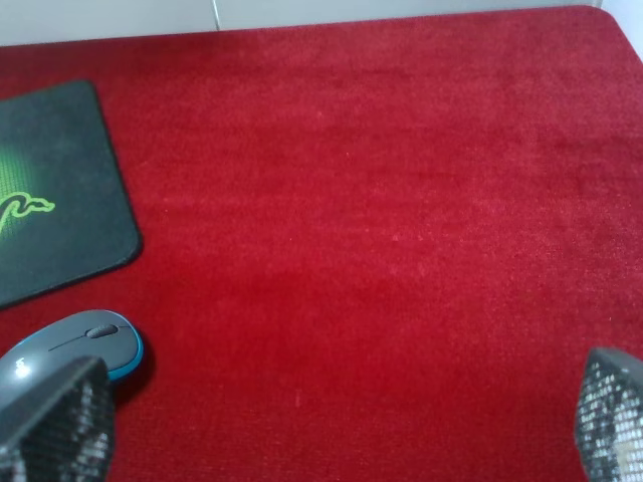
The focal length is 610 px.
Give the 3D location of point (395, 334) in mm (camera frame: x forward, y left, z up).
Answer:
(414, -48, -63)

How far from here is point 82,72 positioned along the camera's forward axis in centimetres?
62.5

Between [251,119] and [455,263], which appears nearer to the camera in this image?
[455,263]

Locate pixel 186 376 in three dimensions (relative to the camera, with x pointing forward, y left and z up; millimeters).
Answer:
(401, 90, -88)

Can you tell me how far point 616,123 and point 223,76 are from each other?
0.368 meters

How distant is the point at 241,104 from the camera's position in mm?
582

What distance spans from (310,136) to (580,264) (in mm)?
249

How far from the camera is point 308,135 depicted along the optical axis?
0.551m

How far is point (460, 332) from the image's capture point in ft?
1.355

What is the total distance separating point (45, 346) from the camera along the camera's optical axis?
1.238 feet

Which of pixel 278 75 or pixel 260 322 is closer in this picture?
pixel 260 322

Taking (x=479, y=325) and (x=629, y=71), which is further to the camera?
(x=629, y=71)

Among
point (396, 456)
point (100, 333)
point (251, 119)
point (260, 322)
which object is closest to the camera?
point (396, 456)

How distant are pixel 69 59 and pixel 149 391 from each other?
404 mm

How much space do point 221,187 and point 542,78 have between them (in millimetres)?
323

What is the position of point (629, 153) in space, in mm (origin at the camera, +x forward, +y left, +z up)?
(517, -256, 74)

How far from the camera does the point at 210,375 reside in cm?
40.1

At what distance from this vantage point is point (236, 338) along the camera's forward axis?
1.369 ft

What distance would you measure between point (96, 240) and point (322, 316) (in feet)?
0.619

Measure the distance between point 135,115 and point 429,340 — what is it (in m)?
0.351

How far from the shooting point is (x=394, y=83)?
59.4cm

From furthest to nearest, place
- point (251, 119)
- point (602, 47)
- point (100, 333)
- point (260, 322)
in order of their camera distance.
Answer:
point (602, 47) > point (251, 119) > point (260, 322) > point (100, 333)

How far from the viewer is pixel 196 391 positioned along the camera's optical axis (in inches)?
15.52
